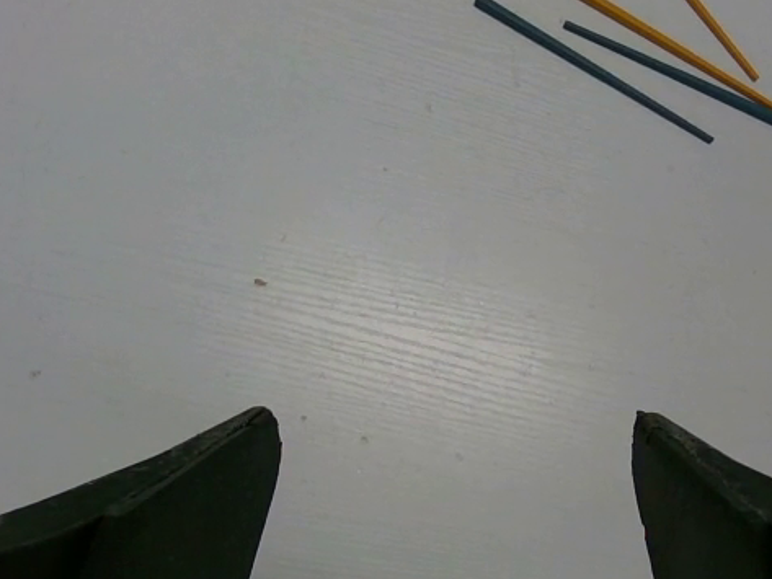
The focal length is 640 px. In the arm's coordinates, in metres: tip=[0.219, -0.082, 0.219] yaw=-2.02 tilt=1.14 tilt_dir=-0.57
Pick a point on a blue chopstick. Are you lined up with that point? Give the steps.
Blue chopstick: at (485, 4)
Going straight down, the gripper lands at: (368, 470)
Gap right in the image ~ 0.061 m
Gap up in the image ~ 0.305 m
Image right, in the arm's axes = (cos(yaw), sin(yaw)) = (cos(-2.02), sin(-2.02)) = (-0.434, -0.901)
Image up, in the arm's axes = (-sin(yaw), cos(yaw)) = (0.901, -0.434)
Move = gap right * image right + gap up * image up = 0.061 * (-0.434, -0.901) + 0.305 * (0.901, -0.434) = (0.248, -0.187) m
Goal = tip + move = (0.219, -0.082) + (0.248, -0.187) = (0.467, -0.269) m
Length of the move = sqrt(0.248**2 + (-0.187)**2) = 0.311 m
Lined up (within 0.02 m)? 0.311 >= 0.02, so no
